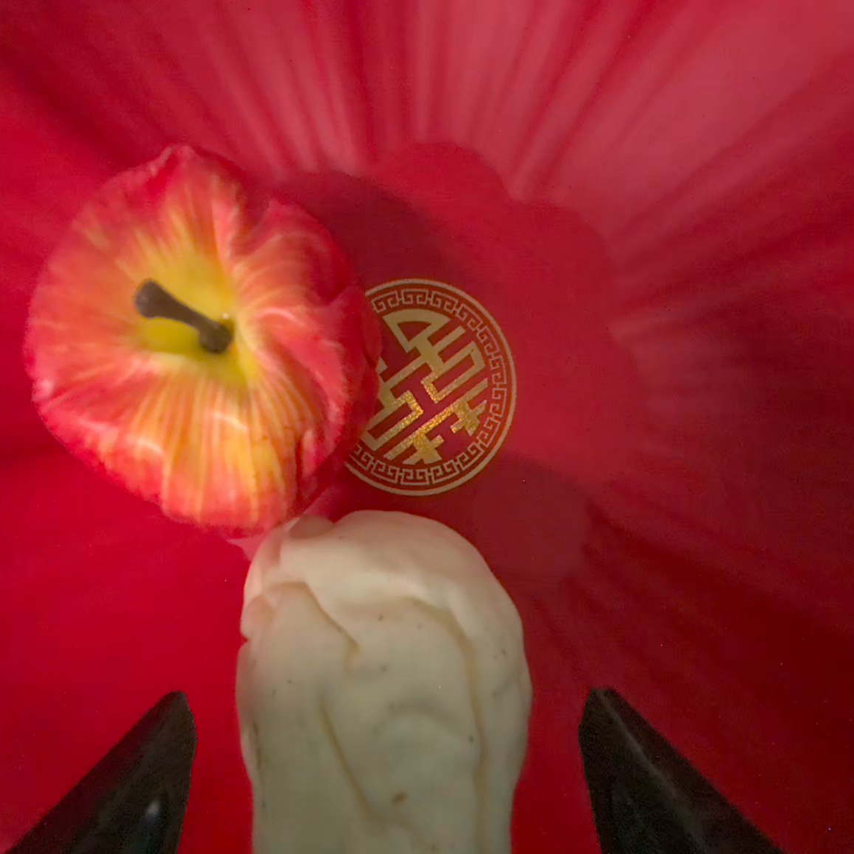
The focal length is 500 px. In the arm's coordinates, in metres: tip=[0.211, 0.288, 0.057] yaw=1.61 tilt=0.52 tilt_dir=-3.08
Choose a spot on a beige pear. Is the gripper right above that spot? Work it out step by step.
Beige pear: pixel (371, 612)
Spot straight below the gripper: (380, 718)
Error right in the picture ≈ -0.001 m
Error up in the picture ≈ 0.021 m
Picture right, in the arm's axes = (cos(yaw), sin(yaw)) = (cos(1.61), sin(1.61)) = (-0.039, 0.999)
Picture up, in the arm's axes = (-sin(yaw), cos(yaw)) = (-0.999, -0.039)
Move = error right × picture right + error up × picture up = -0.001 × (-0.039, 0.999) + 0.021 × (-0.999, -0.039) = (-0.021, -0.002) m
Goal = tip + move = (0.211, 0.288) + (-0.021, -0.002) = (0.190, 0.286) m
Length of the move = √((-0.021)² + (-0.002)²) = 0.021 m
Lined up (within 0.02 m)? 0.021 ≥ 0.02, so no
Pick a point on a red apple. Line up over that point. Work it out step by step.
Red apple: pixel (196, 343)
Spot straight below the gripper: (380, 718)
Error right in the picture ≈ -0.030 m
Error up in the picture ≈ 0.063 m
Picture right, in the arm's axes = (cos(yaw), sin(yaw)) = (cos(1.61), sin(1.61)) = (-0.039, 0.999)
Picture up, in the arm's axes = (-sin(yaw), cos(yaw)) = (-0.999, -0.039)
Move = error right × picture right + error up × picture up = -0.030 × (-0.039, 0.999) + 0.063 × (-0.999, -0.039) = (-0.062, -0.032) m
Goal = tip + move = (0.211, 0.288) + (-0.062, -0.032) = (0.149, 0.256) m
Length of the move = √((-0.062)² + (-0.032)²) = 0.070 m
Lined up before the move (within 0.02 m)? 0.070 ≥ 0.02, so no
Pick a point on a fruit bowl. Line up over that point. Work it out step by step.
Fruit bowl: pixel (731, 229)
Spot straight below the gripper: (380, 718)
Error right in the picture ≈ 0.092 m
Error up in the picture ≈ 0.101 m
Picture right, in the arm's axes = (cos(yaw), sin(yaw)) = (cos(1.61), sin(1.61)) = (-0.039, 0.999)
Picture up, in the arm's axes = (-sin(yaw), cos(yaw)) = (-0.999, -0.039)
Move = error right × picture right + error up × picture up = 0.092 × (-0.039, 0.999) + 0.101 × (-0.999, -0.039) = (-0.104, 0.088) m
Goal = tip + move = (0.211, 0.288) + (-0.104, 0.088) = (0.107, 0.376) m
Length of the move = √((-0.104)² + 0.088²) = 0.136 m
Lined up before the move (within 0.02 m)? 0.136 ≥ 0.02, so no
